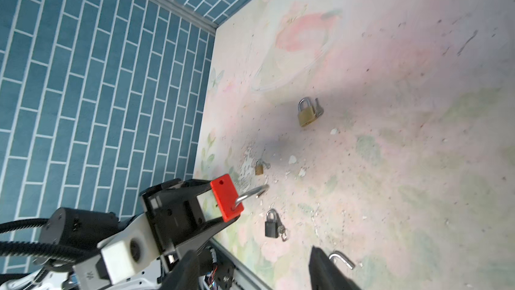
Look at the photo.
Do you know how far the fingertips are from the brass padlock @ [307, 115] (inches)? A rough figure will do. 13 inches
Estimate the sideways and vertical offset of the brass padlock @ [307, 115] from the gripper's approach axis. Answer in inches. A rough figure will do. right 5 inches, down 2 inches
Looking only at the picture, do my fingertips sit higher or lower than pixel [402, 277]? higher
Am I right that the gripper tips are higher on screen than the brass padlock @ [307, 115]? no
